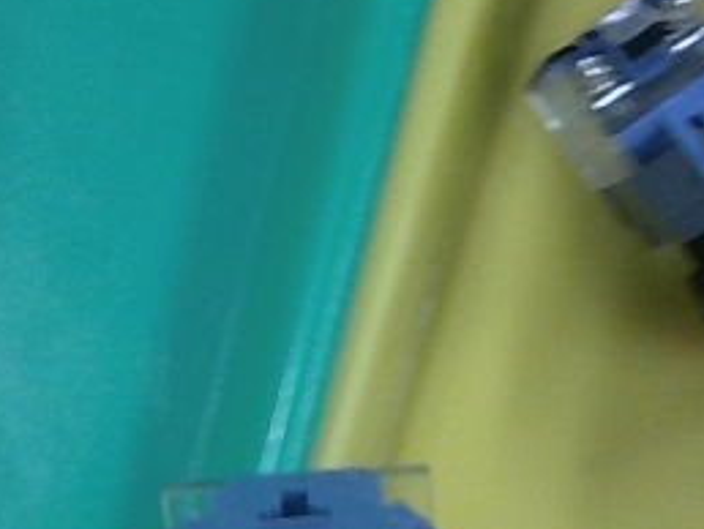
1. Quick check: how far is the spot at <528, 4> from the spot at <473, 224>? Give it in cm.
4.4 centimetres.
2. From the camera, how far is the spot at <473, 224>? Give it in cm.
25.4 centimetres.
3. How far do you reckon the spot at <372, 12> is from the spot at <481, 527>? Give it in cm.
10.6 centimetres.
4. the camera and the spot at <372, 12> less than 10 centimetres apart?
No.
